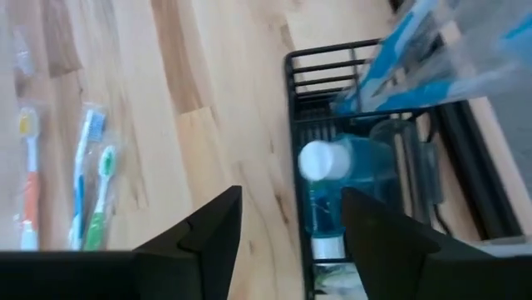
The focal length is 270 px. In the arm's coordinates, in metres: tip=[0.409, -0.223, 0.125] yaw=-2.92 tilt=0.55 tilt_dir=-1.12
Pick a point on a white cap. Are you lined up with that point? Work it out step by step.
White cap: pixel (326, 158)
Spot straight below the gripper: (298, 197)
Error right in the picture ≈ 0.017 m
Error up in the picture ≈ 0.021 m
Picture right, in the arm's axes = (cos(yaw), sin(yaw)) = (cos(-2.92), sin(-2.92)) = (-0.976, -0.220)
Picture up, in the arm's axes = (-sin(yaw), cos(yaw)) = (0.220, -0.976)
Move = error right × picture right + error up × picture up = 0.017 × (-0.976, -0.220) + 0.021 × (0.220, -0.976) = (-0.012, -0.024) m
New position = tip + move = (0.409, -0.223) + (-0.012, -0.024) = (0.397, -0.247) m
Length of the move = √((-0.012)² + (-0.024)²) = 0.027 m
Lined up (within 0.02 m)? 0.027 ≥ 0.02, so no
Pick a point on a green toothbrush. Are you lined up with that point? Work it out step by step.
Green toothbrush: pixel (108, 159)
Spot straight below the gripper: (298, 197)
Error right in the picture ≈ -0.182 m
Error up in the picture ≈ 0.034 m
Picture right, in the arm's axes = (cos(yaw), sin(yaw)) = (cos(-2.92), sin(-2.92)) = (-0.976, -0.220)
Picture up, in the arm's axes = (-sin(yaw), cos(yaw)) = (0.220, -0.976)
Move = error right × picture right + error up × picture up = -0.182 × (-0.976, -0.220) + 0.034 × (0.220, -0.976) = (0.185, 0.007) m
New position = tip + move = (0.409, -0.223) + (0.185, 0.007) = (0.594, -0.216) m
Length of the move = √(0.185² + 0.007²) = 0.185 m
Lined up (within 0.02 m)? 0.185 ≥ 0.02, so no
